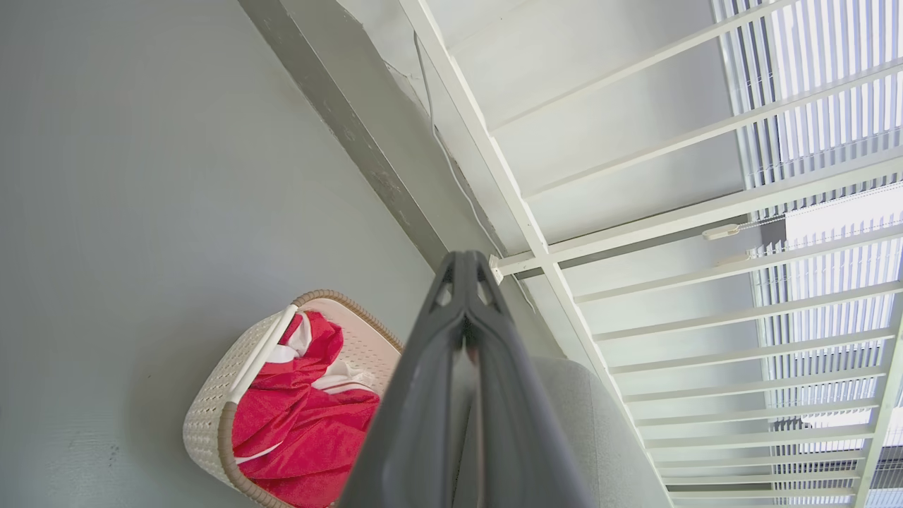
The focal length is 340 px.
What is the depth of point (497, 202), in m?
1.115
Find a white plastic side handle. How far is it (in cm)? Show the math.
Location: (268, 343)
Edge pixels: (230, 401), (291, 304)
Apparent span = sqrt((291 - 230)**2 + (401 - 304)**2) = 115 px
Real span ~ 10.6 cm
Distance from the camera = focal length * real span / apparent span = 340 * 10.6 / 115 = 31.3 cm
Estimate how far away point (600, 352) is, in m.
1.158
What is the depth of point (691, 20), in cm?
73.2
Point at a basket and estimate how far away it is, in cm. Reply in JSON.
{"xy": [371, 350], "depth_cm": 51.7}
